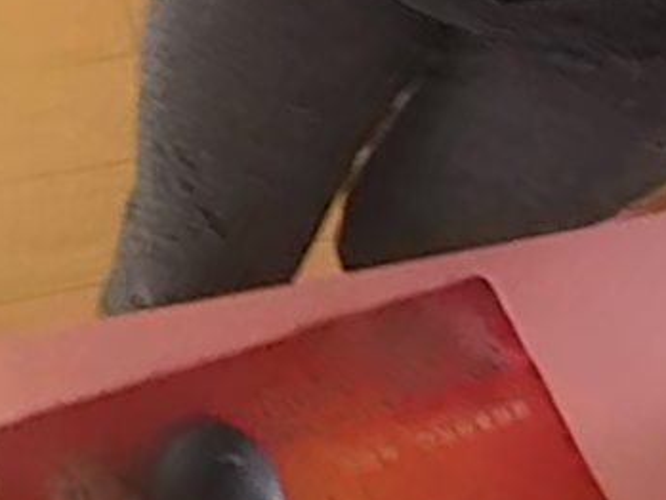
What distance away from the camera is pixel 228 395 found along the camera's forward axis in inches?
20.40

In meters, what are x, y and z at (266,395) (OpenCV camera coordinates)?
(-0.028, 0.061, 0.517)

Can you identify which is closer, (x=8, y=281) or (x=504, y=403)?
(x=504, y=403)

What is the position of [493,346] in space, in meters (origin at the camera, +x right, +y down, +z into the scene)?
(0.069, 0.042, 0.544)

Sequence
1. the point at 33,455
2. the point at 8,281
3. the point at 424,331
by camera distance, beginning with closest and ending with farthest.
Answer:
1. the point at 33,455
2. the point at 424,331
3. the point at 8,281

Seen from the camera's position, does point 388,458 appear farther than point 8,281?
No

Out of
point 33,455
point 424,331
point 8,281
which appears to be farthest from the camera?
point 8,281

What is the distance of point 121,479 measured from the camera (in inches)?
19.22

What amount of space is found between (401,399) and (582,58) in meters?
0.178

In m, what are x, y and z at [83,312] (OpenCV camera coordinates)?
(-0.256, 0.064, 1.247)

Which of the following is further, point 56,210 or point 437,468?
point 56,210

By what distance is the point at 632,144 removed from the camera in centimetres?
59.0

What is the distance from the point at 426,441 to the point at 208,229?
27.1 cm

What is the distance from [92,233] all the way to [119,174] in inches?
3.10

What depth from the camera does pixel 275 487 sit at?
0.477m

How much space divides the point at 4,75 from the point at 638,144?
3.118 feet

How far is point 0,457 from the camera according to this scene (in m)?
0.495

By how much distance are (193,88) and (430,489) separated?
26.1 centimetres

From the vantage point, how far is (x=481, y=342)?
21.42 inches

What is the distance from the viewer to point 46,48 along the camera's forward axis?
140.2 cm

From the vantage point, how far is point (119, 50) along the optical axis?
1.416m

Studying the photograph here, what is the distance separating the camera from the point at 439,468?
51.6cm

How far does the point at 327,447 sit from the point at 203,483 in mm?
58
